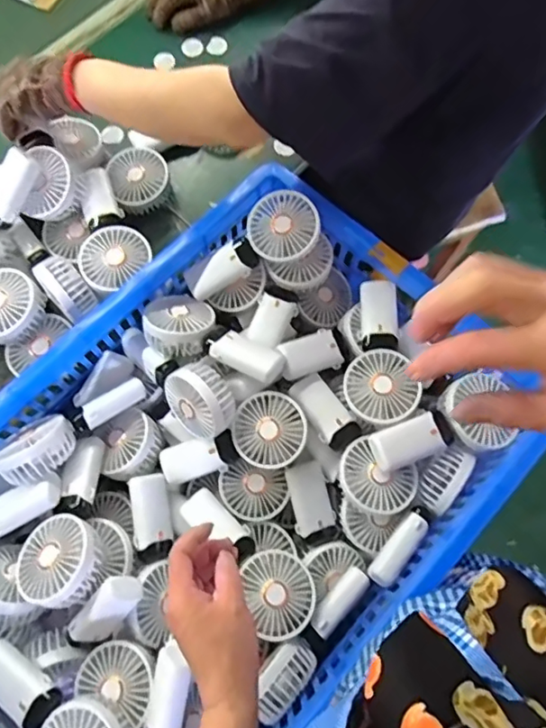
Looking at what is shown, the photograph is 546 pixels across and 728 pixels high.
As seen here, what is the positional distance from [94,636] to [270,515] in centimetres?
22.7

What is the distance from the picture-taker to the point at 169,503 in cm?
65.7

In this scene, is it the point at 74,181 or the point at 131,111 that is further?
the point at 74,181

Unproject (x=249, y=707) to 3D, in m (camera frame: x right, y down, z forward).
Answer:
(-0.017, 0.240, 0.391)

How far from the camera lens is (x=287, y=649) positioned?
1.908 ft

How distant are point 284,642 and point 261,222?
1.548ft

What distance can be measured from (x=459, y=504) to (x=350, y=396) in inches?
6.66

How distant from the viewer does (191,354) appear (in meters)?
0.65

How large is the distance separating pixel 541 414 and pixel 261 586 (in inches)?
16.70

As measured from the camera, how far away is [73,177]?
2.115 ft

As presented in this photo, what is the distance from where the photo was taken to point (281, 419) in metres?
0.63

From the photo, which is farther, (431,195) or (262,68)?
(431,195)

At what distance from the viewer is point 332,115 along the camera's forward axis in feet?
1.88

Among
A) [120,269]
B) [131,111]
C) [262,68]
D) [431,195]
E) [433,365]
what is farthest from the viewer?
[431,195]

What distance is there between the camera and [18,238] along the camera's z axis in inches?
26.47

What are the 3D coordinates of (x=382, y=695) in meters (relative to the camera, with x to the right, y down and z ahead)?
(0.050, 0.152, 0.260)

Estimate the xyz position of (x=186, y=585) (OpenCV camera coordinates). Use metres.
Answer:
(-0.068, 0.171, 0.427)

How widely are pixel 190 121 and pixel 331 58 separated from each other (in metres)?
0.15

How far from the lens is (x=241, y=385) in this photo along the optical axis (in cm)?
63.7

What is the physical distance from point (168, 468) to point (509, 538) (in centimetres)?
102.6

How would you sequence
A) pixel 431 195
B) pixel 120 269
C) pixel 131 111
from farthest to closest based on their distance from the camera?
1. pixel 431 195
2. pixel 120 269
3. pixel 131 111

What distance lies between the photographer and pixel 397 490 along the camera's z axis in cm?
61.9

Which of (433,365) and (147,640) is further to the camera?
(147,640)
